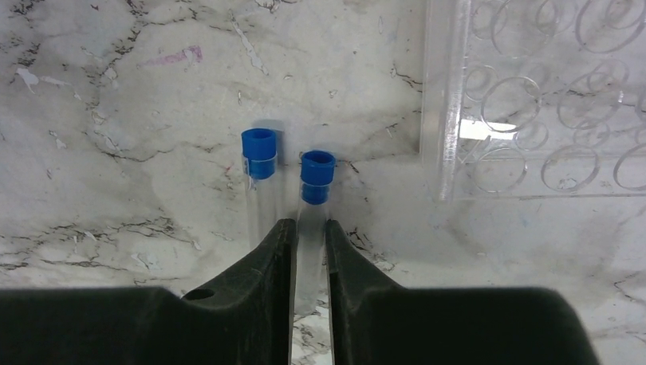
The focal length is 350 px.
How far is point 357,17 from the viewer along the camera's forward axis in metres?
0.11

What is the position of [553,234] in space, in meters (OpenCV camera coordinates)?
(0.096, 0.022, 0.143)

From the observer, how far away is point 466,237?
0.15 meters

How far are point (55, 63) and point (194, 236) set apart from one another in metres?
0.09

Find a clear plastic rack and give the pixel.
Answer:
[541,94]

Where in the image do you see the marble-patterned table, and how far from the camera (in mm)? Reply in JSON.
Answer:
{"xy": [103, 110], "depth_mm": 137}

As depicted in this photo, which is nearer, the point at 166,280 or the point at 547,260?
the point at 547,260

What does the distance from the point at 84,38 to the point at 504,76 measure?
0.15 m

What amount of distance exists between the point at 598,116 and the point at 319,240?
0.11 m

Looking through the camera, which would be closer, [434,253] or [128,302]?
[128,302]

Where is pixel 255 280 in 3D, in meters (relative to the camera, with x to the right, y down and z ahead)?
(-0.016, 0.023, 0.083)

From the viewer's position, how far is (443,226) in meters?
0.15

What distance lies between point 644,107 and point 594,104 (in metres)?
0.02

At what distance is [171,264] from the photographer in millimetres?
174

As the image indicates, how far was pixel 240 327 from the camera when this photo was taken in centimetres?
5.0

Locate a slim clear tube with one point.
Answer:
(316, 182)

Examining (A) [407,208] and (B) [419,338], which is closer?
(B) [419,338]

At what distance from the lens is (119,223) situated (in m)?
0.17

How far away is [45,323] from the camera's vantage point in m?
0.03

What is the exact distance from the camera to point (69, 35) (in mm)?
124
